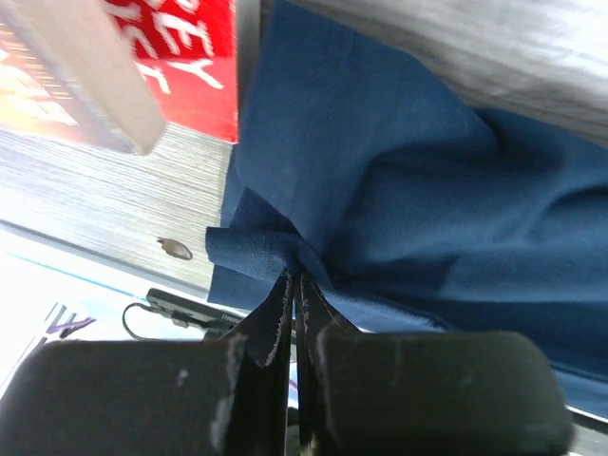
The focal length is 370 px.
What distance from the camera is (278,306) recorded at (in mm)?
105

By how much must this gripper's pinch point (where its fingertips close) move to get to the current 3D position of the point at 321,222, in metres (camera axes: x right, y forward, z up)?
(0.010, 0.007, 0.021)

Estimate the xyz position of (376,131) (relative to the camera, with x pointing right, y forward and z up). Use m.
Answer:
(0.024, 0.126, 0.033)

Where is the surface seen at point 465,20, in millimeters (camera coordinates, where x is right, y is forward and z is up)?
(43, 98, 55)

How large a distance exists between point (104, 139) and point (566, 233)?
15.1 cm

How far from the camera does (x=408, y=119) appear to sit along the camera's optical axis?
12.0 cm

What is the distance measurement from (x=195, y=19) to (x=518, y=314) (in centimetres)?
18.4

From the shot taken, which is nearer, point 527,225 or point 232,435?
point 232,435

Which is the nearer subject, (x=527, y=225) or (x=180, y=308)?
(x=527, y=225)

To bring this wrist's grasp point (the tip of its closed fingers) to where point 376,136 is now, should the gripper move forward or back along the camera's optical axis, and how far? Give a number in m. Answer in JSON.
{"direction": "back", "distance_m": 0.021}

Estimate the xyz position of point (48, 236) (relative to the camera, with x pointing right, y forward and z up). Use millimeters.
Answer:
(-239, 344, -6)

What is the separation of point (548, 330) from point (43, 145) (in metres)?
0.29

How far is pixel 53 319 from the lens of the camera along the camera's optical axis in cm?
60.0

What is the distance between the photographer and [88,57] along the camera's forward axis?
0.260ft

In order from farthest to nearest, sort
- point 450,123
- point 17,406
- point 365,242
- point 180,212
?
point 180,212 → point 365,242 → point 450,123 → point 17,406

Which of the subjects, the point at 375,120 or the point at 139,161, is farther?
the point at 139,161

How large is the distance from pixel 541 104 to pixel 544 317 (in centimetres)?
11.3

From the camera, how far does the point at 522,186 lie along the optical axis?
120mm

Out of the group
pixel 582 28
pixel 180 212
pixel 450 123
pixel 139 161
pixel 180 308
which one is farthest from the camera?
pixel 180 308

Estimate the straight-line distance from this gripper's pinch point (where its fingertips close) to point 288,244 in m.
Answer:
0.02

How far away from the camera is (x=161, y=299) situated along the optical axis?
0.40m

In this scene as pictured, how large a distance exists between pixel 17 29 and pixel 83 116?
22mm

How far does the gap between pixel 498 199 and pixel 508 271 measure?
4.5 cm

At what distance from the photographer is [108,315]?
55.9 centimetres

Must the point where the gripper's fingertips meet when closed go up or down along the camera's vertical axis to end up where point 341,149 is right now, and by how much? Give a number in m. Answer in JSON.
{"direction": "up", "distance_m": 0.047}

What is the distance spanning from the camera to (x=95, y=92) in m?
0.08

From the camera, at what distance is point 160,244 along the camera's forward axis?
287mm
